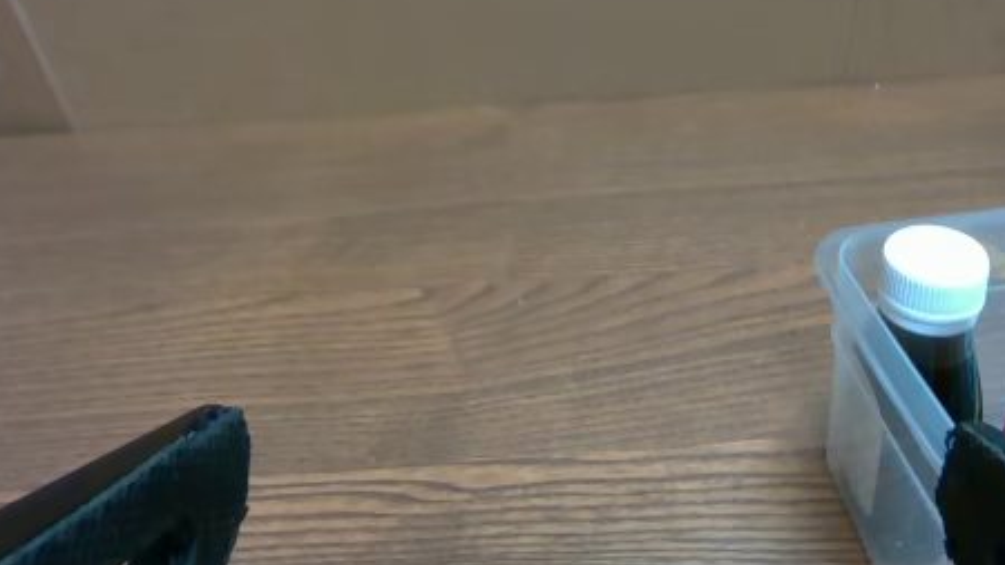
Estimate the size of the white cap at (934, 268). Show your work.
Real size ≈ 3.3 cm
Edge pixels: (928, 333), (939, 226)
Size in pixels = √((939 - 928)² + (333 - 226)²) = 108 px
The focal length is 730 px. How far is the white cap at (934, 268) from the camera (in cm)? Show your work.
Depth = focal length · real size / size in pixels = 730 · 3.3 / 108 = 22.3 cm
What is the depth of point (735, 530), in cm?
26.4
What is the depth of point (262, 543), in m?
0.270
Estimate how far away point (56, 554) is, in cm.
6.3
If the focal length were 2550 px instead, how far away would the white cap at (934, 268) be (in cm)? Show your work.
Depth = focal length · real size / size in pixels = 2550 · 3.3 / 108 = 77.9 cm
